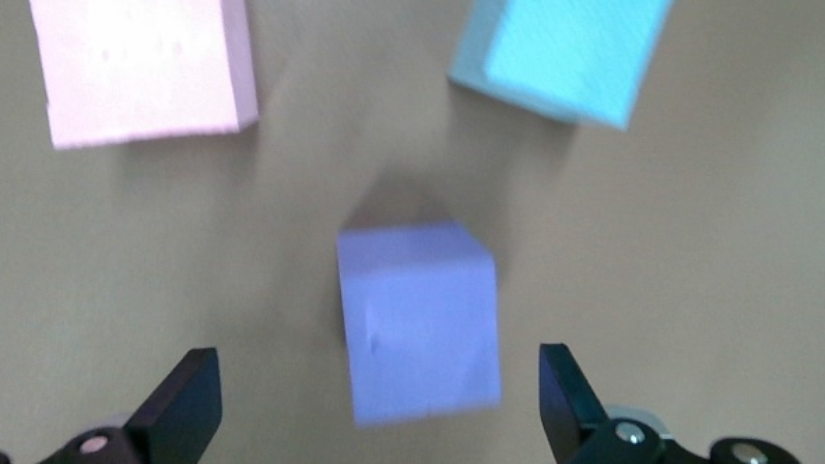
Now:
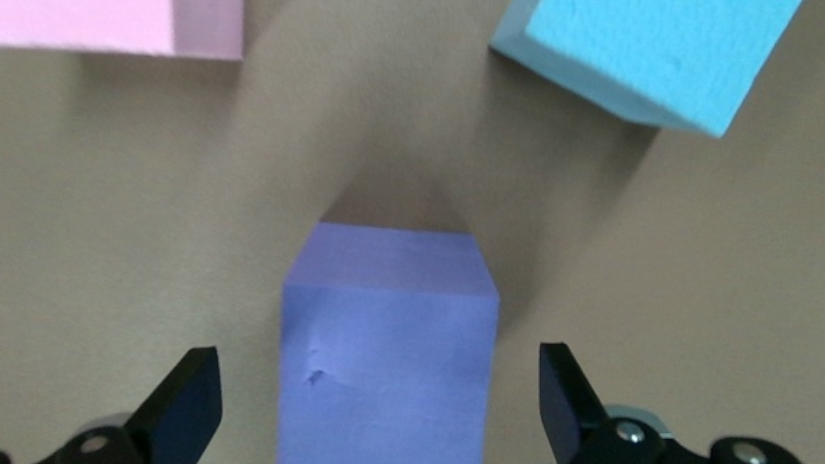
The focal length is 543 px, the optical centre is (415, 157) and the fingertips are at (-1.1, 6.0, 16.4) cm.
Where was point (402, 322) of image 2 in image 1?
[428, 293]
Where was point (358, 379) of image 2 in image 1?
[404, 339]
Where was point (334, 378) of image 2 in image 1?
[387, 342]
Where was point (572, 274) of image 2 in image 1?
[535, 237]
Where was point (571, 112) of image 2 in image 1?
[515, 120]
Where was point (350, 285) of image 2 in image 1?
[386, 274]
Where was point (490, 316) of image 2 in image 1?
[489, 276]
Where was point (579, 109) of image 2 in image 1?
[521, 117]
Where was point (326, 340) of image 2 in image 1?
[377, 316]
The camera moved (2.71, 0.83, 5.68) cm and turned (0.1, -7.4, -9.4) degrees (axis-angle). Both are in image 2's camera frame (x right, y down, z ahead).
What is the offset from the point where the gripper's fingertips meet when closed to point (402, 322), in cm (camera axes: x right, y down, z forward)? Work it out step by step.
Same point in image 1: (428, 293)
Lens distortion: small
Without the rotation = (428, 293) rotated by (-0.1, 7.4, 9.4) degrees = (476, 301)
Shift in x = 476 − 402 = 74 px
Pixels from centre = 476 − 415 = 61 px
Depth = (focal length × move right − pixels from centre × move ahead) / shift = (543 × 2.71 − 61 × 5.68) / 74 = (1471.53 − 346.48) / 74 = 1125.05 / 74 = 15.2 cm
Right of the camera = (x − centre x) × depth / focal length = (402 − 415) × 15.2 / 543 = -0.4 cm
Down from the camera = (y − centre y) × depth / focal length = (322 − 157) × 15.2 / 543 = 4.6 cm
Offset = (right, down, depth) − fingertips = (-0.4, 4.6, 15.2) − (-1.1, 6.0, 16.4) = (0.7, -1.4, -1.2) cm
Between the fingers? maybe
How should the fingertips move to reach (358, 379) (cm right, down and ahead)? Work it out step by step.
Same point in image 1: (404, 339)
Lens distortion: small
Without the rotation = (404, 339) rotated by (-0.1, 7.4, 9.4) degrees = (444, 342)
Shift in x = 444 − 358 = 86 px
Pixels from centre = 444 − 415 = 29 px
Depth = (focal length × move right − pixels from centre × move ahead) / shift = (543 × 2.71 − 29 × 5.68) / 86 = (1471.53 − 164.72) / 86 = 1306.81 / 86 = 15.2 cm
Right of the camera = (x − centre x) × depth / focal length = (358 − 415) × 15.2 / 543 = -1.6 cm
Down from the camera = (y − centre y) × depth / focal length = (379 − 157) × 15.2 / 543 = 6.2 cm
Offset = (right, down, depth) − fingertips = (-1.6, 6.2, 15.2) − (-1.1, 6.0, 16.4) = (-0.5, 0.2, -1.2) cm
Between the fingers? yes
